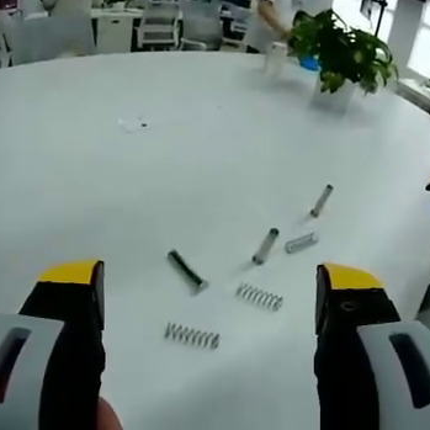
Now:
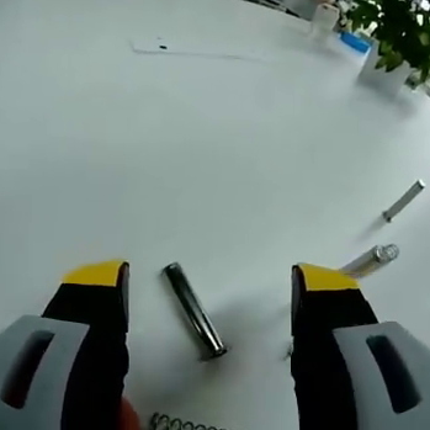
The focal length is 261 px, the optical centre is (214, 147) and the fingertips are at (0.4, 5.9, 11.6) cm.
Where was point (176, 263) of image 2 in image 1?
[175, 250]
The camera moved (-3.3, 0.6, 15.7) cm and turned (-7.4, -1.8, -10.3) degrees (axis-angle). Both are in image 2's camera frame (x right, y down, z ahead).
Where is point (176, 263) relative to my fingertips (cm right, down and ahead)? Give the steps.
Same point in image 1: (175, 250)
Lens distortion: large, but it mostly cancels out here
With the camera's turn undone = (175, 250) rotated by (7.4, 1.8, 10.3) degrees = (171, 205)
Parallax in y = 205 - 263 = -58 px
Pixels from centre = 205 - 147 = 58 px
Depth = (focal length * move down - pixels from centre * move ahead) / parallax = (261 * 0.6 - 58 * 15.7) / (-58) = (156.6 - 910.6) / (-58) = -754 / (-58) = 13.0 cm
Right of the camera ≈ -2.1 cm
Down from the camera ≈ 6.2 cm
From the fingertips = (right, down, depth) - fingertips = (-2.1, 6.2, 13.0) - (0.4, 5.9, 11.6) = (-2.5, 0.3, 1.4) cm
Between the fingers? maybe
